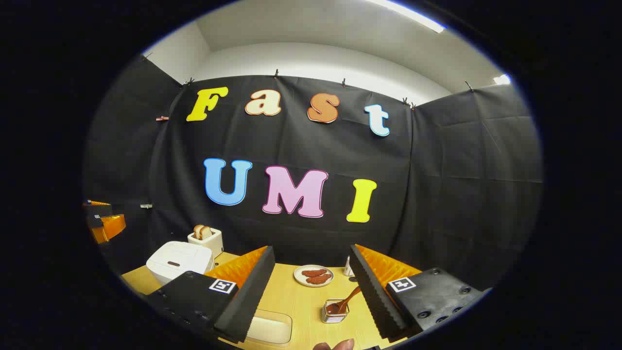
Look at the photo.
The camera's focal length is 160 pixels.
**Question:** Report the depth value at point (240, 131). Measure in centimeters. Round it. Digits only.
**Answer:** 84

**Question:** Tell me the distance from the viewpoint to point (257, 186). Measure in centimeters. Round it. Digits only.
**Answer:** 84

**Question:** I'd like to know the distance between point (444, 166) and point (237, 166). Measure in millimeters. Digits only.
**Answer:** 1275

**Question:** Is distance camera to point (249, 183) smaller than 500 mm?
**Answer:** no

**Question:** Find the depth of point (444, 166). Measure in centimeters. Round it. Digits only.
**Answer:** 71

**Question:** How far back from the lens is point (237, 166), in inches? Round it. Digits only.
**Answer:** 33

